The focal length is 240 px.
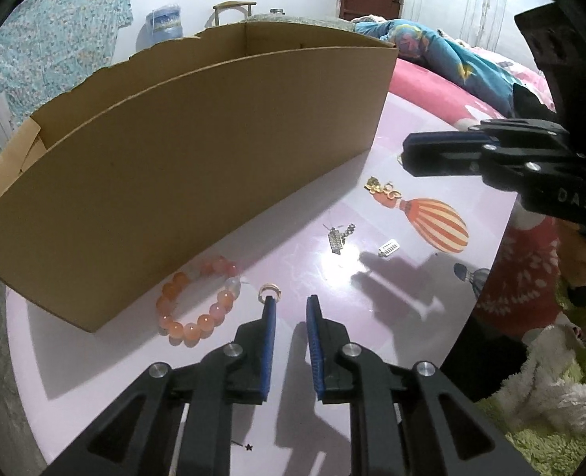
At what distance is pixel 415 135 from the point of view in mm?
116

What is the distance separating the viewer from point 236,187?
13.8cm

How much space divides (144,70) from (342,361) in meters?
0.30

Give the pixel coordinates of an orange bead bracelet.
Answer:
(198, 300)

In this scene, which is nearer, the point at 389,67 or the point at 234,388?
the point at 234,388

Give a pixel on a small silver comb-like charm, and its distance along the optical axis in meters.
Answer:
(389, 248), 0.170 meters

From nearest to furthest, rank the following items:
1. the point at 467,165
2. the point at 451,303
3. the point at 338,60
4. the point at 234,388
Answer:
the point at 234,388, the point at 467,165, the point at 338,60, the point at 451,303

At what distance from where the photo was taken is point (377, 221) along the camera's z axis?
0.18 meters

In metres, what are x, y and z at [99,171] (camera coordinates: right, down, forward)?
(-0.074, -0.026, 0.068)

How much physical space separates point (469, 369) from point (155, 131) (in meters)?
0.23

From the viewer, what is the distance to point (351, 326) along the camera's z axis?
0.451ft

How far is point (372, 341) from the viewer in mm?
132

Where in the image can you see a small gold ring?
(269, 291)

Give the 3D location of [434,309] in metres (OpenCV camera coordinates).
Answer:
(0.100, 0.049, 0.144)

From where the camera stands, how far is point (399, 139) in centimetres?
24.8

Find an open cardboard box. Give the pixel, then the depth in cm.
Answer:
[177,171], 9.9 cm

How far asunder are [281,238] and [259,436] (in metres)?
0.13

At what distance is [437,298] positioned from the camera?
0.15 metres

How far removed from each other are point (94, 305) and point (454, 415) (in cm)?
18.3

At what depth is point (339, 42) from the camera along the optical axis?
181 mm

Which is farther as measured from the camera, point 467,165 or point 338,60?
point 338,60
